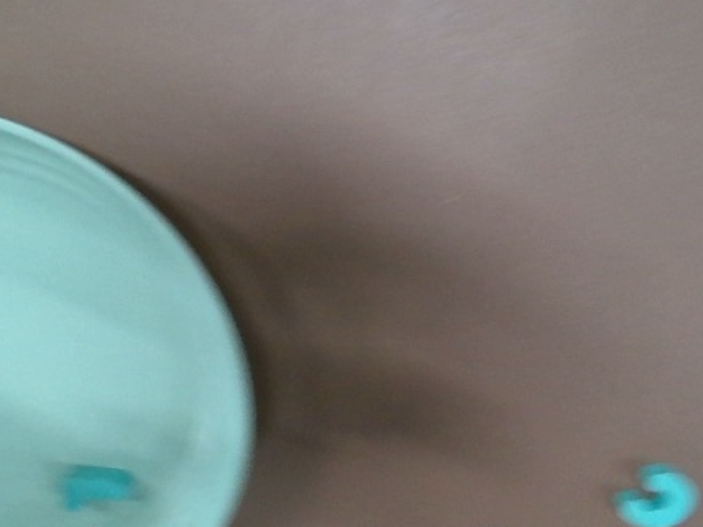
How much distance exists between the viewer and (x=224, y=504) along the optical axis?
8.50 inches

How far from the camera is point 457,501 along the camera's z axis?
0.811 ft

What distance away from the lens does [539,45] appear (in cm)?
20.6

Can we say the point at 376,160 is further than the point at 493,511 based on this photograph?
No

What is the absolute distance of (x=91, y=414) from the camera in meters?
0.23

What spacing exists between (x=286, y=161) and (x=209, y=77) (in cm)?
3.6

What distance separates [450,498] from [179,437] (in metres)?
0.11

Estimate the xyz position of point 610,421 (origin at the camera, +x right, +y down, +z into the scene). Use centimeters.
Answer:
(9.7, 5.9, 23.8)

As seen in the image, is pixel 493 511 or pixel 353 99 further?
pixel 493 511

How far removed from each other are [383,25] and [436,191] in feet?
0.18

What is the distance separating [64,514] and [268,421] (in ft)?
0.30

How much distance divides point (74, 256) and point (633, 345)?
201mm

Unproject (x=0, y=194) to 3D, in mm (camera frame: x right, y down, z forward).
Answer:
(-119, -23, 213)

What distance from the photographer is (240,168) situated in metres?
0.22

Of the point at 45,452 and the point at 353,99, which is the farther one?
the point at 45,452

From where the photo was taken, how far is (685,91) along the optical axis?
8.22 inches

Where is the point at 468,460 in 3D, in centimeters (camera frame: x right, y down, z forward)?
(4.5, 7.6, 24.3)

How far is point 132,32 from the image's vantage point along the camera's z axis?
0.21 meters

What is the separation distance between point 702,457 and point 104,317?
22.9 centimetres

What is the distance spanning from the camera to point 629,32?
0.671 feet

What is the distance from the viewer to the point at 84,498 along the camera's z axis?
0.24 meters
